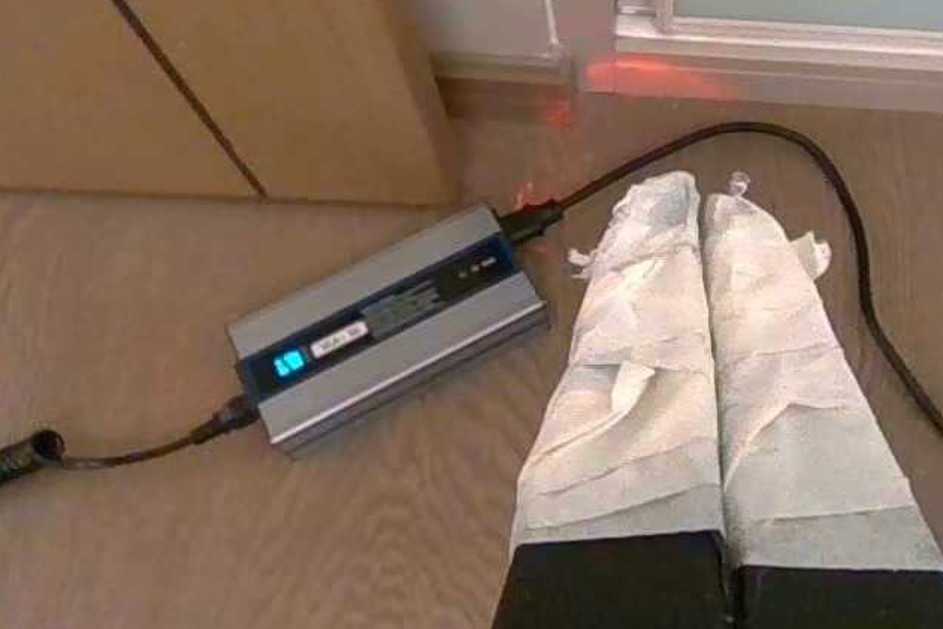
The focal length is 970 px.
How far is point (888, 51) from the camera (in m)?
0.81
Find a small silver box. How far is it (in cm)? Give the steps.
Position in the image: (338, 350)
Endpoints: (250, 396), (517, 262)
Apparent size = sqrt((517 - 250)^2 + (396 - 262)^2) = 299 px
Physical size: about 22.5 cm
Depth = focal length * physical size / apparent size = 970 * 22.5 / 299 = 73.0 cm
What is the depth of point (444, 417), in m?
0.77
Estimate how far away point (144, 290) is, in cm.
83.0
